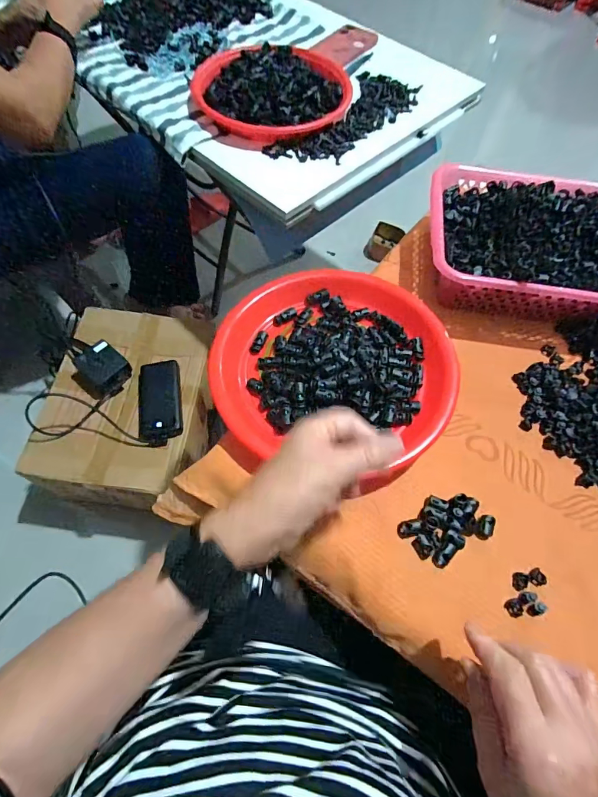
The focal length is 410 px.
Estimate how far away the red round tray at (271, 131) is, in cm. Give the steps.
Endpoints: (195, 108), (349, 77)
Physical size ≈ 26.4 cm
Apparent size = √((349 - 195)² + (108 - 77)²) = 157 px
Distance from the camera = focal length · physical size / apparent size = 410 · 26.4 / 157 = 68.9 cm
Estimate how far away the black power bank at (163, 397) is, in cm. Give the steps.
Endpoints: (160, 361), (160, 446)
Physical size ≈ 16.0 cm
Apparent size = 446 - 361 = 85 px
Distance from the camera = focal length · physical size / apparent size = 410 · 16.0 / 85 = 77.2 cm
